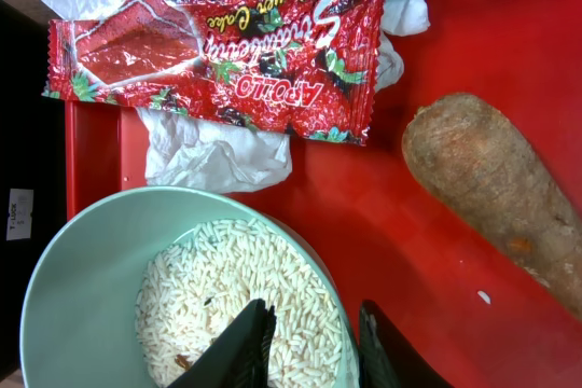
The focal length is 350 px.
Which side of the image would the red tray at pixel (555, 58) move toward on its way to the pale green bowl at pixel (81, 350), the left or the right?
A. right B. left
=> B
Quick one: in the image, is the red tray at pixel (555, 58) down or up from the pale green bowl at pixel (81, 350)?
A. down B. up
=> B
